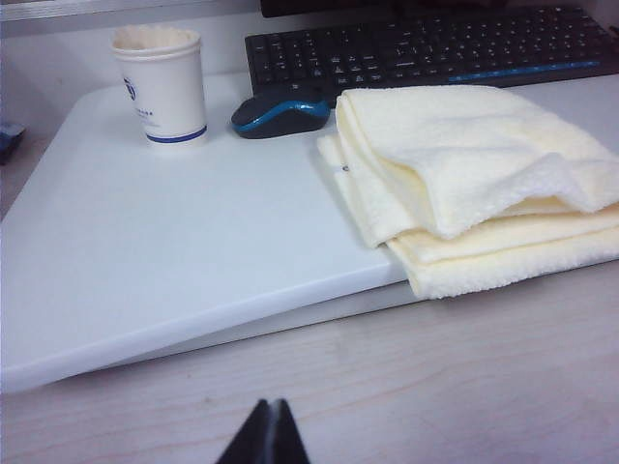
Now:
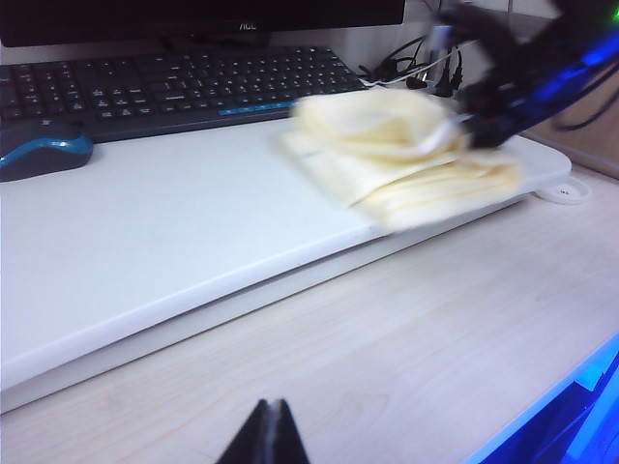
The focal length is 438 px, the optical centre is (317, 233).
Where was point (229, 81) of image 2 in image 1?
[461, 46]
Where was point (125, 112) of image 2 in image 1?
[358, 78]
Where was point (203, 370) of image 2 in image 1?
[425, 339]
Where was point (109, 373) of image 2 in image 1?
[338, 322]
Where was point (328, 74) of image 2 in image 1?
[576, 36]
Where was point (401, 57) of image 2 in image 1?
out of view
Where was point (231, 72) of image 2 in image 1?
[464, 36]
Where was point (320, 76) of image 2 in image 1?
[567, 39]
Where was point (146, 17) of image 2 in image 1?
out of view
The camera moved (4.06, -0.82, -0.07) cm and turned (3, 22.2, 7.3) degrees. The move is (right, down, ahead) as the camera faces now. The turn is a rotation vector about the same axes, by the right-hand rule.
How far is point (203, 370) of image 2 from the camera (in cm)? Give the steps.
In image 1: (425, 339)
Lens distortion: small
With the camera's turn undone = (425, 339) rotated by (-3, -22.2, -7.3) degrees = (267, 357)
Parallax in x = 267 - 203 = 64 px
Pixels from centre = 267 - 317 = -50 px
Depth = (focal length · move right - pixels from centre · move ahead) / parallax = (438 · 4.06 - (-50) · (-0.07)) / 64 = (1778.28 - 3.5) / 64 = 1774.78 / 64 = 27.7 cm
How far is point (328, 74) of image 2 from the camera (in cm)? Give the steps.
In image 1: (576, 36)
Lens distortion: small
With the camera's turn undone = (576, 36) rotated by (-3, -22.2, -7.3) degrees = (358, 68)
Parallax in x = 358 - 328 = 30 px
Pixels from centre = 358 - 317 = 41 px
Depth = (focal length · move right - pixels from centre · move ahead) / parallax = (438 · 4.06 - 41 · (-0.07)) / 30 = (1778.28 - (-2.87)) / 30 = 1781.15 / 30 = 59.4 cm
